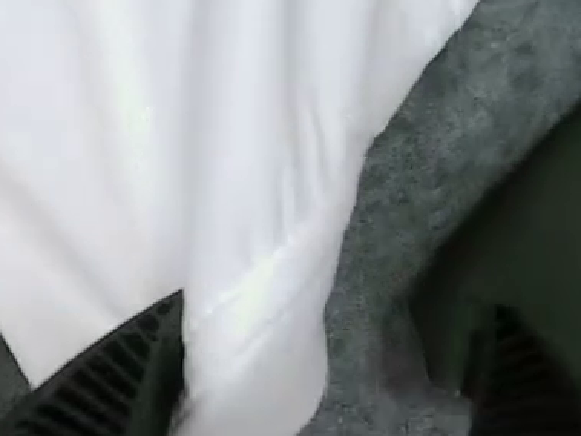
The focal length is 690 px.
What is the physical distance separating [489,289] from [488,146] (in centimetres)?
4.5

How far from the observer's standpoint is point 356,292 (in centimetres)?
23.8

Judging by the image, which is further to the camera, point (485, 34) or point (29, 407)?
point (485, 34)

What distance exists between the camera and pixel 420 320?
0.225 meters

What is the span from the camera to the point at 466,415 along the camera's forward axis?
0.903ft

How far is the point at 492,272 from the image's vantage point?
0.731 feet

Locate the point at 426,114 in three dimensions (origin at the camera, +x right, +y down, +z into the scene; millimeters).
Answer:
(42, -32, 217)

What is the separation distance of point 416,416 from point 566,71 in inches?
5.33

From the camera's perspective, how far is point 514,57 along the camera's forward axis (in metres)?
0.217

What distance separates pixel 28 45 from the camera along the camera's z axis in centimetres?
16.7

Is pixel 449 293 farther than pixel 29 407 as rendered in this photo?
Yes

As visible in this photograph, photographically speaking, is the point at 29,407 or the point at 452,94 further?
the point at 452,94

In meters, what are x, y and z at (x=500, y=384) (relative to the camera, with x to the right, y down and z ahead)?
(0.031, 0.025, 0.106)

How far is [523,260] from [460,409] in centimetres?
7.8

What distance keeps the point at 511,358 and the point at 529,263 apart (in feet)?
0.397

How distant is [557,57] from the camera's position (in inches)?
8.67

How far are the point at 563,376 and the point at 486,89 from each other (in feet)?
0.424

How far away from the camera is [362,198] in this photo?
0.733ft

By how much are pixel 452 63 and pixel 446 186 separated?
1.56 inches

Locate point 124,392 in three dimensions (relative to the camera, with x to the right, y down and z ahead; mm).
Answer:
(-26, 27, 106)

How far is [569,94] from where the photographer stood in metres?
0.226
